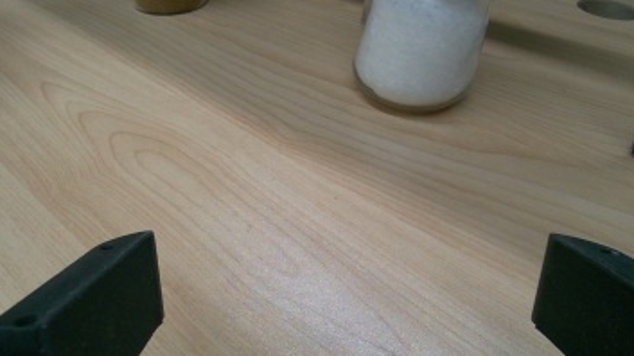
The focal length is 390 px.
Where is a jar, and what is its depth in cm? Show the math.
Pixel: (417, 58)
Endpoints: (356, 55), (478, 55)
Apparent span = 478 − 356 = 122 px
Real span ≈ 5.3 cm
Depth = focal length × real span / apparent span = 390 × 5.3 / 122 = 16.9 cm
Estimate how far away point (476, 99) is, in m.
0.196
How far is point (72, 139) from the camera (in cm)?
16.0
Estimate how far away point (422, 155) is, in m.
0.163
